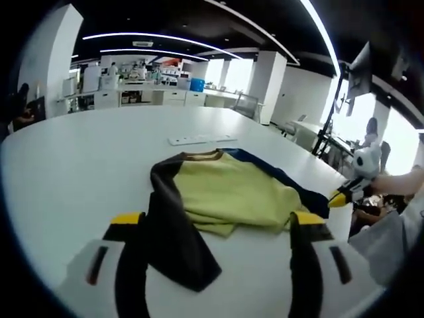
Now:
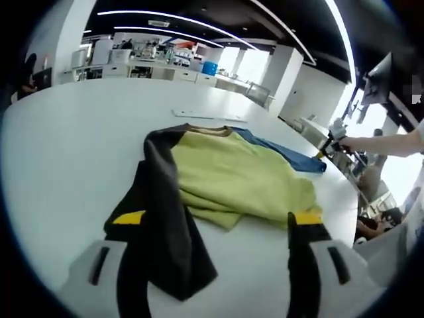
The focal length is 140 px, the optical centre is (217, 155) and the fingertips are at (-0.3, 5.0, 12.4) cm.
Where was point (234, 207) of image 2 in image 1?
[231, 220]
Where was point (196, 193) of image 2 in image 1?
[198, 212]
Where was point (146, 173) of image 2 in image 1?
[157, 202]
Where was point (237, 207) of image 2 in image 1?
[234, 219]
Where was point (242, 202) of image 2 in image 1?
[236, 215]
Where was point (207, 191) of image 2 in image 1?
[207, 209]
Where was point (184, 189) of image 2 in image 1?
[188, 210]
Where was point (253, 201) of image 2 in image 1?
[245, 213]
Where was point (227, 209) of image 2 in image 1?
[225, 221]
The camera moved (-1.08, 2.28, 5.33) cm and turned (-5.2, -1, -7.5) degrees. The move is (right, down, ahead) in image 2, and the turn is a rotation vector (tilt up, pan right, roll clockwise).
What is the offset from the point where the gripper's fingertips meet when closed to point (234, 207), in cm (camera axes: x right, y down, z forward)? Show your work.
In image 1: (231, 220)
Lens distortion: small
Corrected for the turn = (231, 220) rotated by (5.2, 1, 7.5) degrees = (225, 207)
Parallax in x = 225 − 234 = -9 px, too small to triangulate
Depth ≈ 17.9 cm
Right of the camera ≈ 2.3 cm
Down from the camera ≈ 7.0 cm
Offset = (right, down, depth) − fingertips = (2.3, 7.0, 17.9) − (-0.3, 5.0, 12.4) = (2.6, 2.0, 5.5) cm
Would closing now pinch that exact spot? no
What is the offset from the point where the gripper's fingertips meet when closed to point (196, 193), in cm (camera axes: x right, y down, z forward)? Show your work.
In image 1: (198, 212)
Lens distortion: small
Corrected for the turn = (198, 212) rotated by (5.2, 1, 7.5) degrees = (195, 195)
Parallax in y = 195 − 193 = 2 px, too small to triangulate
Depth ≈ 18.4 cm
Right of the camera ≈ -2.9 cm
Down from the camera ≈ 5.2 cm
Offset = (right, down, depth) − fingertips = (-2.9, 5.2, 18.4) − (-0.3, 5.0, 12.4) = (-2.6, 0.2, 6.0) cm
Would closing now pinch that exact spot? no
